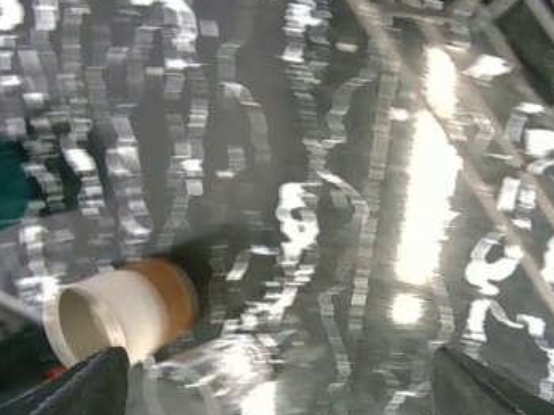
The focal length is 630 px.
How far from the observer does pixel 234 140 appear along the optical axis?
430 millimetres

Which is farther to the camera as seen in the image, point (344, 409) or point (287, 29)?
point (344, 409)

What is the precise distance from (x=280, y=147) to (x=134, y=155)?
0.139 meters

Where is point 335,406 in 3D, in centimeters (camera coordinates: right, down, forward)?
(4.2, 14.2, 43.4)

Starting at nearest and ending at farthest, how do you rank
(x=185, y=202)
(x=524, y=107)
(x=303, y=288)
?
(x=524, y=107)
(x=303, y=288)
(x=185, y=202)

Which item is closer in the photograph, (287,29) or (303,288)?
(287,29)

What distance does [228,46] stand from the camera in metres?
0.415

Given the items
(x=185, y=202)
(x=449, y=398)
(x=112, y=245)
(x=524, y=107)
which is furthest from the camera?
(x=112, y=245)

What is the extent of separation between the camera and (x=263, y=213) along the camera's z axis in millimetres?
431

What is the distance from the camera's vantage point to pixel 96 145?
0.516 metres

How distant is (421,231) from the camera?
0.364 metres

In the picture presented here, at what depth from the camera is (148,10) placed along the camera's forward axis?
447 mm

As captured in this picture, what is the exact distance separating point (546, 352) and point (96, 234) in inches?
14.80

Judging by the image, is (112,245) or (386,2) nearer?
(386,2)

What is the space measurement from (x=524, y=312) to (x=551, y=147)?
3.60 inches

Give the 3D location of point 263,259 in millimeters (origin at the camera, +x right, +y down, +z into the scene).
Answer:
(-10, 38, 440)

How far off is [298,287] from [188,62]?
170 millimetres

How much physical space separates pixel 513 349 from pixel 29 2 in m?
0.448

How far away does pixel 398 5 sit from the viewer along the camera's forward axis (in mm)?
343

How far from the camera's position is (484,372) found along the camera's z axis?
118 millimetres

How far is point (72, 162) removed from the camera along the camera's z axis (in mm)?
539

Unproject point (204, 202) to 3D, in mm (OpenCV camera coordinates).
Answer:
(-53, -3, 461)

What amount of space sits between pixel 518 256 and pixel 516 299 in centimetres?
2.5
